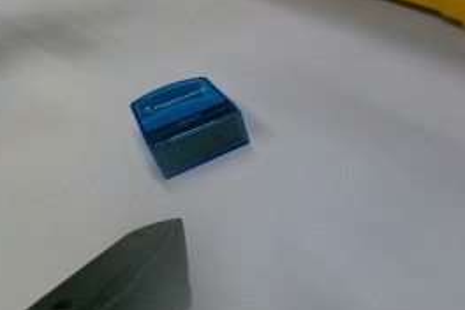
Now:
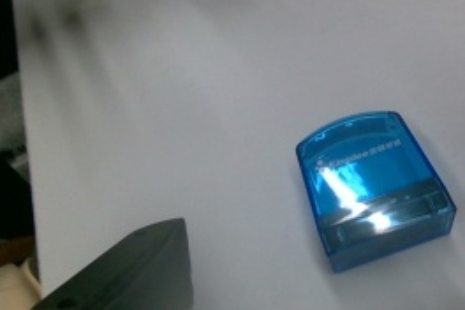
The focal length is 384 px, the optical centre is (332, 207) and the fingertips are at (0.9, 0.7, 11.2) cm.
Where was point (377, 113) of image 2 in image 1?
[191, 80]
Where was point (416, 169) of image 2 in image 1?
[215, 100]
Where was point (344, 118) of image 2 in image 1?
[167, 86]
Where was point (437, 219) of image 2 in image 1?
[230, 121]
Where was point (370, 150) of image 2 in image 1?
[184, 96]
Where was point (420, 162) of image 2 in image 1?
[218, 96]
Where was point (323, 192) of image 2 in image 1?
[148, 120]
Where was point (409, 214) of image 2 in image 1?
[209, 119]
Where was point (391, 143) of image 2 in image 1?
[200, 90]
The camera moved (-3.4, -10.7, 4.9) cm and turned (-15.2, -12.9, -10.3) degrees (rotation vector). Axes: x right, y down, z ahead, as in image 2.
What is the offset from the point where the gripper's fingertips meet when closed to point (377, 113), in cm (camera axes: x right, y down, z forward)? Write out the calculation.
Same point in image 1: (191, 80)
Lens distortion: small
Without the rotation = (191, 80) rotated by (15.2, 12.9, 10.3) degrees = (307, -55)
Disparity in y = -55 - 113 = -168 px
Pixels from centre = -55 - 207 = -262 px
Depth = (focal length * move down - pixels from centre * move ahead) / disparity = (384 * (-10.7) - (-262) * 4.9) / (-168) = (-4108.8 - (-1283.8)) / (-168) = -2825 / (-168) = 16.8 cm
Right of the camera = (x - centre x) * depth / focal length = (377 - 332) * 16.8 / 384 = 2.0 cm
Down from the camera = (y - centre y) * depth / focal length = (113 - 207) * 16.8 / 384 = -4.1 cm
From the fingertips = (right, down, depth) - fingertips = (2.0, -4.1, 16.8) - (0.9, 0.7, 11.2) = (1.1, -4.8, 5.6) cm
Would the fingertips close on that exact spot? no
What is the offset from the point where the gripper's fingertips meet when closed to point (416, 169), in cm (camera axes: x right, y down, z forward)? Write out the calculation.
Same point in image 1: (215, 100)
Lens distortion: small
Without the rotation = (215, 100) rotated by (15.2, 12.9, 10.3) degrees = (328, -28)
Disparity in y = -28 - 169 = -197 px
Pixels from centre = -28 - 207 = -235 px
Depth = (focal length * move down - pixels from centre * move ahead) / disparity = (384 * (-10.7) - (-235) * 4.9) / (-197) = (-4108.8 - (-1151.5)) / (-197) = -2957.3 / (-197) = 15.0 cm
Right of the camera = (x - centre x) * depth / focal length = (416 - 332) * 15.0 / 384 = 3.3 cm
Down from the camera = (y - centre y) * depth / focal length = (169 - 207) * 15.0 / 384 = -1.5 cm
From the fingertips = (right, down, depth) - fingertips = (3.3, -1.5, 15.0) - (0.9, 0.7, 11.2) = (2.4, -2.2, 3.8) cm
Would the fingertips close on that exact spot? no
